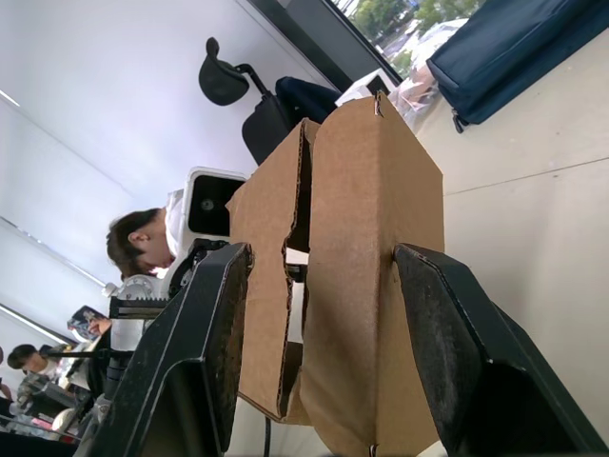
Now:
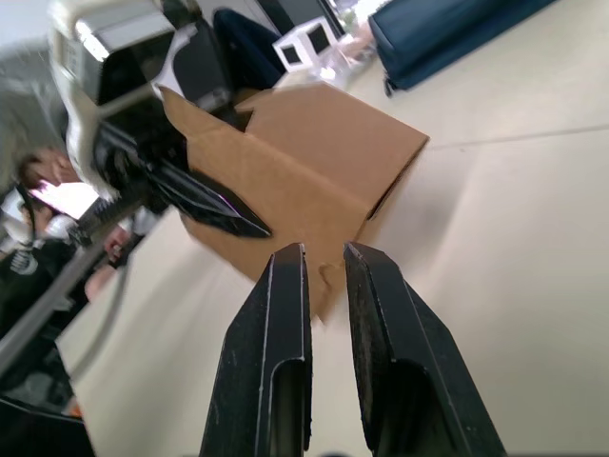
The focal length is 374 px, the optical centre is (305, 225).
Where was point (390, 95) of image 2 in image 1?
[462, 131]
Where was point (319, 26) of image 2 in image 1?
[376, 77]
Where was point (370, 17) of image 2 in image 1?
[428, 61]
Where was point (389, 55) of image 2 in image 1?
[454, 93]
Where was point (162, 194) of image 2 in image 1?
moved
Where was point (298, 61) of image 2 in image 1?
hidden
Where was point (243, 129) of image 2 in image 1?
moved
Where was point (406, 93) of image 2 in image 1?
[479, 127]
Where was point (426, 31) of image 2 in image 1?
[491, 65]
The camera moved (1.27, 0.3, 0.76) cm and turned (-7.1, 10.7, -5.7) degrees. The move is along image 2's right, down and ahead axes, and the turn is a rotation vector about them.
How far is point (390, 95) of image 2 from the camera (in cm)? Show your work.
Same point in image 1: (462, 131)
Lens distortion: small
With the camera's turn undone = (462, 131) rotated by (7.1, -10.7, 5.7) degrees = (399, 100)
Disparity in x = 399 − 390 = 9 px, too small to triangulate
Depth by eye ≈ 43.6 cm
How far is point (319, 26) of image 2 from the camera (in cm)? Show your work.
Same point in image 1: (376, 77)
Lens distortion: small
With the camera's turn undone = (376, 77) rotated by (7.1, -10.7, 5.7) degrees = (325, 29)
Disparity in x = 325 − 319 = 6 px, too small to triangulate
Depth by eye ≈ 63.2 cm
